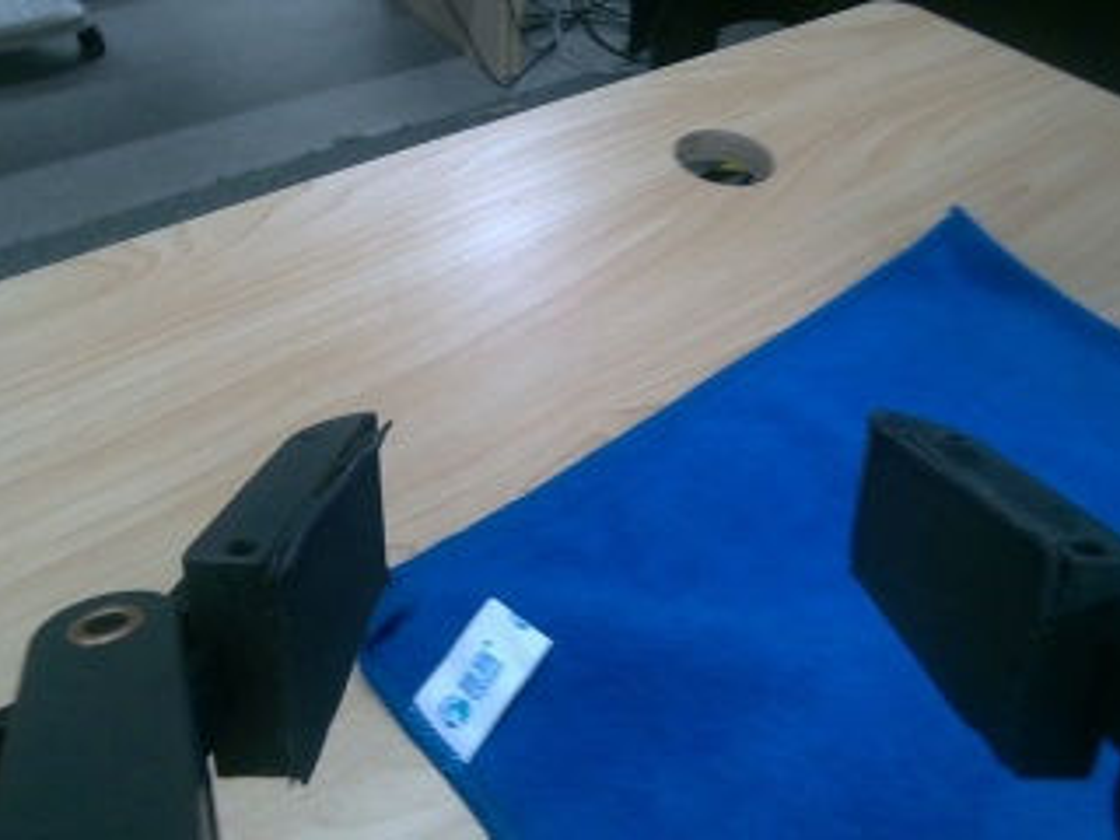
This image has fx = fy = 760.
- the small white sewn-in label physical width: 2 centimeters
- the small white sewn-in label depth: 20 centimeters
- length of the small white sewn-in label: 4 centimeters
